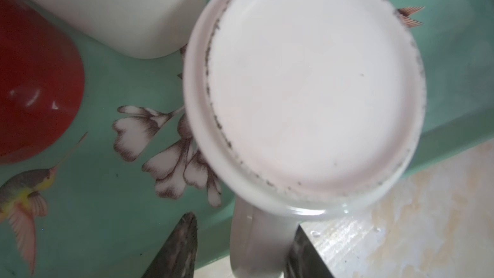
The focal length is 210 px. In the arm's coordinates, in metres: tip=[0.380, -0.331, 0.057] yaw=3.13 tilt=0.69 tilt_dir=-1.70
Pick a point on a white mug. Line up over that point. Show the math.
White mug: at (266, 40)
Where the gripper would land: (228, 207)
Gap right in the image ≈ 0.005 m
Gap up in the image ≈ 0.061 m
Image right, in the arm's axes = (cos(yaw), sin(yaw)) = (cos(3.13), sin(3.13)) = (-1.000, 0.012)
Image up, in the arm's axes = (-sin(yaw), cos(yaw)) = (-0.012, -1.000)
Move = gap right × image right + gap up × image up = 0.005 × (-1.000, 0.012) + 0.061 × (-0.012, -1.000) = (-0.006, -0.061) m
Goal = tip + move = (0.380, -0.331) + (-0.006, -0.061) = (0.374, -0.392) m
Distance to move = √((-0.006)² + (-0.061)²) = 0.061 m
Lined up already (within 0.02 m)? 0.061 ≥ 0.02, so no
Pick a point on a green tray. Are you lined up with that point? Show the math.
Green tray: at (102, 231)
Where the gripper would land: (228, 207)
Gap right in the image ≈ -0.074 m
Gap up in the image ≈ -0.011 m
Image right, in the arm's axes = (cos(yaw), sin(yaw)) = (cos(3.13), sin(3.13)) = (-1.000, 0.012)
Image up, in the arm's axes = (-sin(yaw), cos(yaw)) = (-0.012, -1.000)
Move = gap right × image right + gap up × image up = -0.074 × (-1.000, 0.012) + (-0.011) × (-0.012, -1.000) = (0.074, 0.010) m
Goal = tip + move = (0.380, -0.331) + (0.074, 0.010) = (0.454, -0.321) m
Distance to move = √(0.074² + 0.010²) = 0.075 m
Lined up (within 0.02 m)? 0.075 ≥ 0.02, so no
